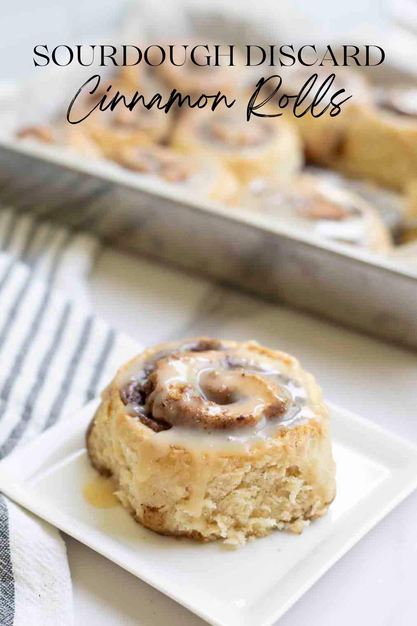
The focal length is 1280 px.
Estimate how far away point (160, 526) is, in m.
0.415
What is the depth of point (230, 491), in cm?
41.2
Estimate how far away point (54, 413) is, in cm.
48.0
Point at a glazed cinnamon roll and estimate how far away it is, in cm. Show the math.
Pixel: (216, 441)
Endpoints: (94, 417), (334, 466)
Apparent span = √((334 - 94)² + (466 - 417)²) = 245 px
Actual span ≈ 8.0 cm
Distance = focal length × actual span / apparent span = 1280 × 8.0 / 245 = 41.8 cm
